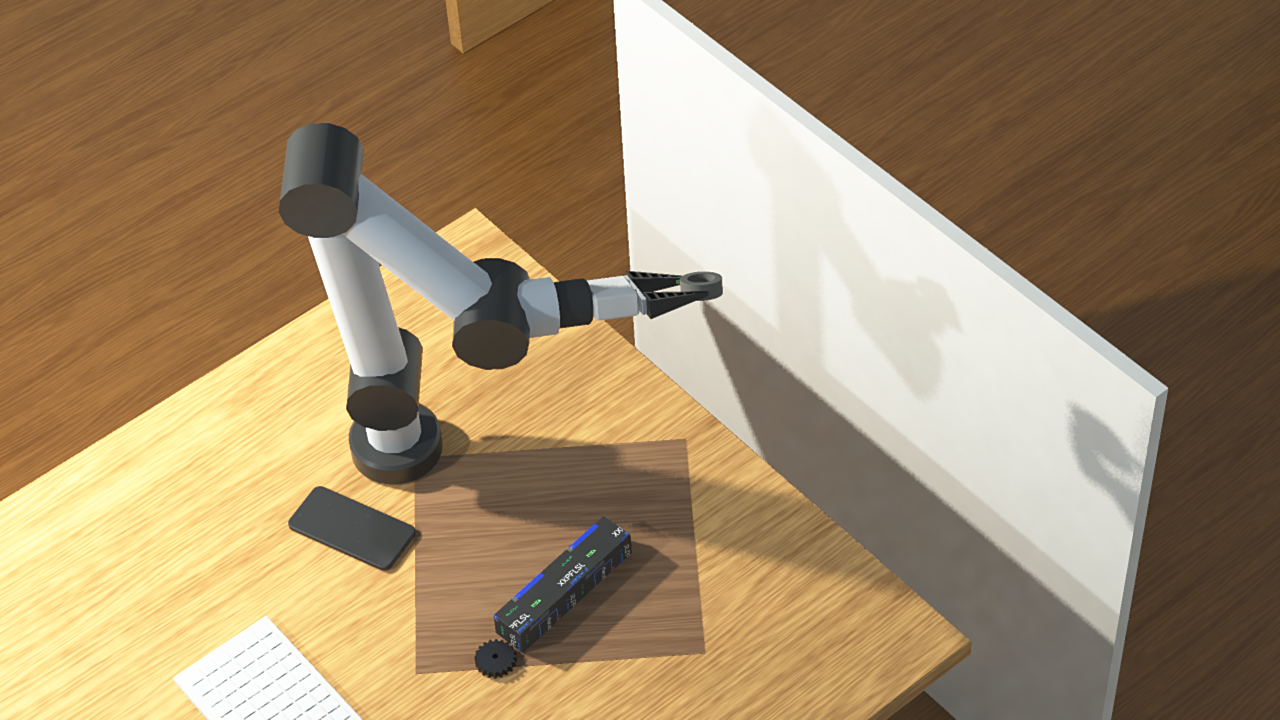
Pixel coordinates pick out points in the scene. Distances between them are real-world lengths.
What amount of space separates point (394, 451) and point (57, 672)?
1.550ft

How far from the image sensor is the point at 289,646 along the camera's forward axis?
3.083 metres

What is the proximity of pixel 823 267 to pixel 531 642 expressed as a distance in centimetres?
67.0

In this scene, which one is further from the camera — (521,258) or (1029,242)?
(1029,242)

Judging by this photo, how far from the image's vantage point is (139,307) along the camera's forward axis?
4405 millimetres

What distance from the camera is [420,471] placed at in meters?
3.240

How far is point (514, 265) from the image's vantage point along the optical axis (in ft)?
9.842

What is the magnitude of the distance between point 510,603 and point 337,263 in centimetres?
44.2

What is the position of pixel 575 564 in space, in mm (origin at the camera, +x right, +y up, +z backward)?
(-75, -237, -3113)

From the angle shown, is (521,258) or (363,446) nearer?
(363,446)

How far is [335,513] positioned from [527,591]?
0.277m

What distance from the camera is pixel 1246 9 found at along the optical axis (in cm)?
476.5

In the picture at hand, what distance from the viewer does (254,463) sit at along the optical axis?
129.05 inches

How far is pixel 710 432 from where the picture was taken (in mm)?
3282

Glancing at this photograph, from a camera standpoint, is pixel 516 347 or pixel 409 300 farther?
pixel 409 300

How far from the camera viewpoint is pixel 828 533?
3.175m

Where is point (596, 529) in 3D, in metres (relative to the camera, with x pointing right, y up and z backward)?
(-0.051, -0.199, -3.145)
